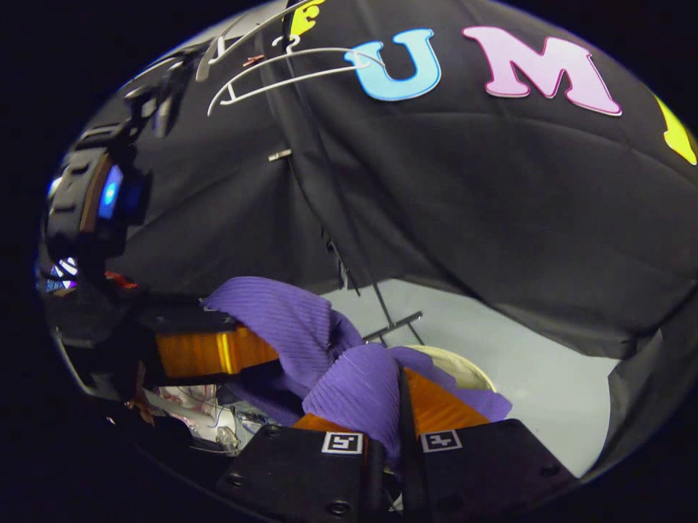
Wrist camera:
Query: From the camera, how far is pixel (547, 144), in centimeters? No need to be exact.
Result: 32 centimeters.
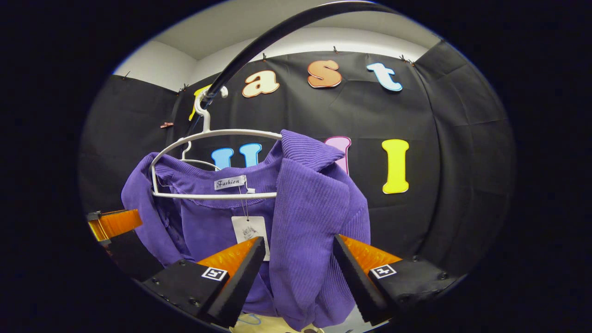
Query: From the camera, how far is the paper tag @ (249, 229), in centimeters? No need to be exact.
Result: 19 centimeters.
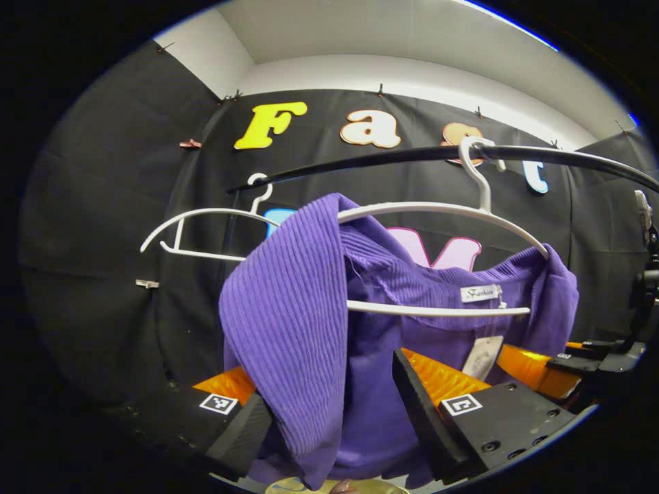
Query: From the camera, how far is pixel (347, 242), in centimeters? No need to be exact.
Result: 16 centimeters.
